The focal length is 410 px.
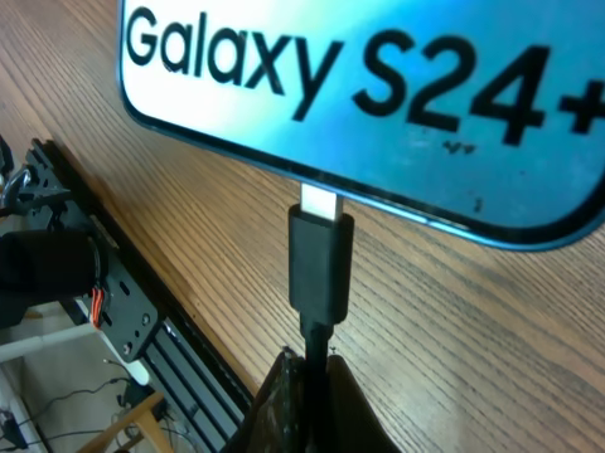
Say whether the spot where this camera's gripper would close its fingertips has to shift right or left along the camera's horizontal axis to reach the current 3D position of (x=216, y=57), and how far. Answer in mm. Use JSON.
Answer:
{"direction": "left", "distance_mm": 16}

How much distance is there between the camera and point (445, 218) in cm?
4.2

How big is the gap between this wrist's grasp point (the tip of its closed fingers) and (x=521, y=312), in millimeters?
178

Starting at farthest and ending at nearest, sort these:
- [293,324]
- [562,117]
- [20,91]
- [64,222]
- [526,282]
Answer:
[20,91], [64,222], [293,324], [526,282], [562,117]

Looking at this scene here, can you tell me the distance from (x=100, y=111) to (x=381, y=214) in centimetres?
30.3

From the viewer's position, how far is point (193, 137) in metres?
0.062

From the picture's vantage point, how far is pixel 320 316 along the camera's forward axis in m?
0.080

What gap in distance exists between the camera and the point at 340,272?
0.077 metres

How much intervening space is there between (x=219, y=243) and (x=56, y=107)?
0.261m

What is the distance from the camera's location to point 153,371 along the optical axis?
0.360 meters

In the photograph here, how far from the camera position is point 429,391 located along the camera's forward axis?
0.256m

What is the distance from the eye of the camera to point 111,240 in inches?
14.72

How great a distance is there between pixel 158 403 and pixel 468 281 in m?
1.399

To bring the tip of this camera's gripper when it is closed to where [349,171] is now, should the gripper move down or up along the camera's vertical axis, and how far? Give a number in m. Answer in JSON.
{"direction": "up", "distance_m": 0.041}

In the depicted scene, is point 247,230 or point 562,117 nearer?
point 562,117

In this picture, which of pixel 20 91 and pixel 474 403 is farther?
pixel 20 91

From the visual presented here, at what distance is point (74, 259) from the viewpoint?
13.76 inches

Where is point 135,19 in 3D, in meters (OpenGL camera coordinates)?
(-0.026, 0.033, -0.066)

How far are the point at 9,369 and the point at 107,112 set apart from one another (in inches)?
95.12

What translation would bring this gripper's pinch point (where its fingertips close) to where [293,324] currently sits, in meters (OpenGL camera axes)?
(-0.011, -0.038, -0.210)

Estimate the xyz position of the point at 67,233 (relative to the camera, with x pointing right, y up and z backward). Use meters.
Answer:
(-0.203, -0.006, -0.362)

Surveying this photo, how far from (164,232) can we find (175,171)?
0.181ft

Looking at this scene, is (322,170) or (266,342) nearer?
(322,170)

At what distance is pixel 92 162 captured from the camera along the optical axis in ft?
1.362

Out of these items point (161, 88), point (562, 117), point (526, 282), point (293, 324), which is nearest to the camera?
point (562, 117)

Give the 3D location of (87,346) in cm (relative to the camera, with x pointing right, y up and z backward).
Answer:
(-93.3, -52.5, -181.8)

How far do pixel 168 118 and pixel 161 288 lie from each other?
33.0 centimetres
